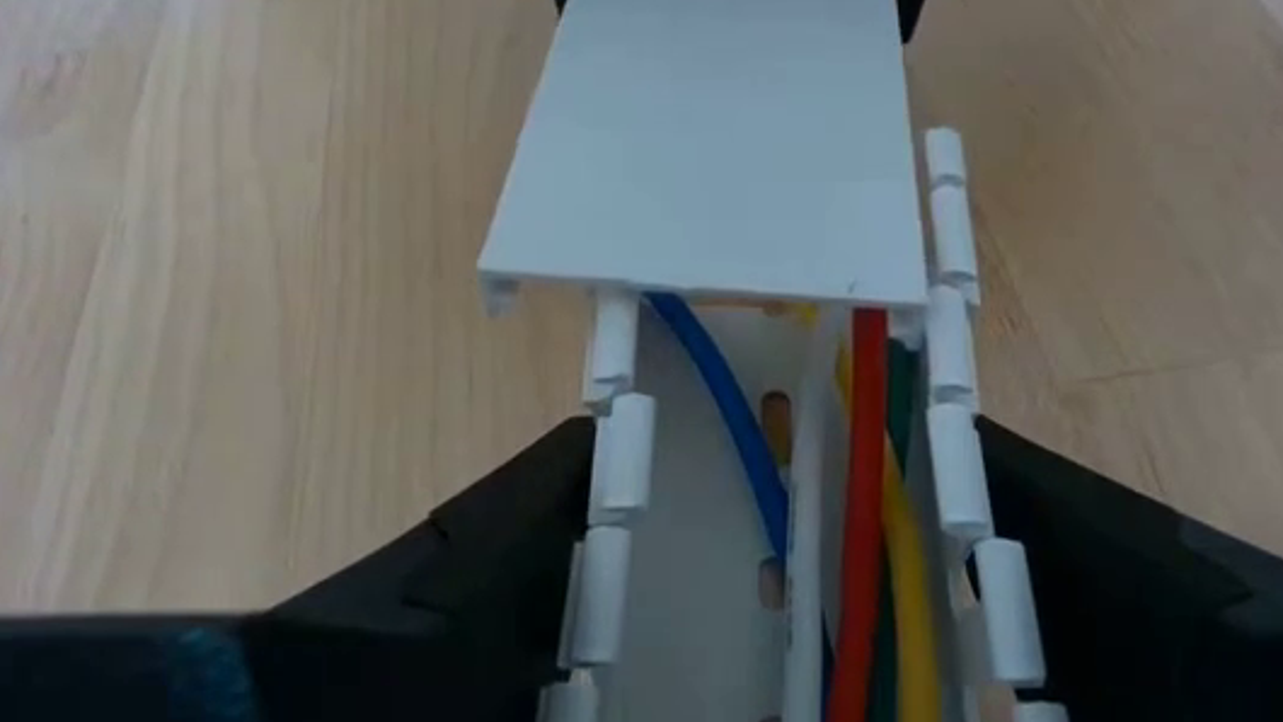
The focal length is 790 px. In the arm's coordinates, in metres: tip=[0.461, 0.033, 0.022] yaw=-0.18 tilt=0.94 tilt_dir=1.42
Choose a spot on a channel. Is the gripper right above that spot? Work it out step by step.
Channel: at (616, 480)
Spot straight below the gripper: (784, 493)
Error right in the image: about -0.019 m
Error up in the image: about -0.014 m
Image right, in the arm's axes = (cos(yaw), sin(yaw)) = (cos(-0.18), sin(-0.18)) = (0.984, -0.179)
Image up, in the arm's axes = (-sin(yaw), cos(yaw)) = (0.179, 0.984)
Move = error right * image right + error up * image up = -0.019 * (0.984, -0.179) + (-0.014) * (0.179, 0.984) = (-0.021, -0.010) m
Target = tip + move = (0.461, 0.033) + (-0.021, -0.010) = (0.440, 0.023) m
Length of the move = sqrt((-0.021)^2 + (-0.010)^2) = 0.023 m
Lined up (within 0.02 m)? 0.023 >= 0.02, so no
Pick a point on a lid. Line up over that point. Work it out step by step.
Lid: at (722, 115)
Spot straight below the gripper: (784, 493)
Error right in the image: about -0.007 m
Error up in the image: about 0.035 m
Image right, in the arm's axes = (cos(yaw), sin(yaw)) = (cos(-0.18), sin(-0.18)) = (0.984, -0.179)
Image up, in the arm's axes = (-sin(yaw), cos(yaw)) = (0.179, 0.984)
Move = error right * image right + error up * image up = -0.007 * (0.984, -0.179) + 0.035 * (0.179, 0.984) = (-0.001, 0.036) m
Target = tip + move = (0.461, 0.033) + (-0.001, 0.036) = (0.460, 0.069) m
Length of the move = sqrt((-0.001)^2 + 0.036^2) = 0.036 m
Already lined up (within 0.02 m)? 0.036 >= 0.02, so no
